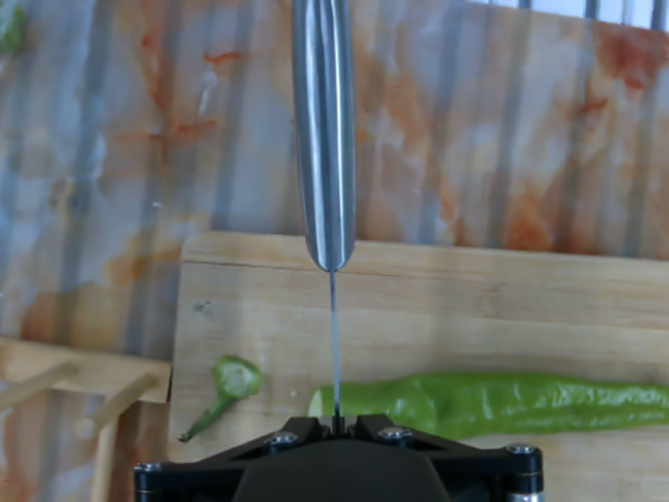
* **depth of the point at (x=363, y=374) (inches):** 13.7
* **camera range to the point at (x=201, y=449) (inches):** 13.7
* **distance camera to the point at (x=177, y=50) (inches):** 14.4
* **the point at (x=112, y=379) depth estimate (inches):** 13.7
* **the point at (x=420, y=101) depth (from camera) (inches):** 14.5
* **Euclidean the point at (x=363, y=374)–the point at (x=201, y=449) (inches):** 3.9
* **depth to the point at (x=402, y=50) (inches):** 14.5
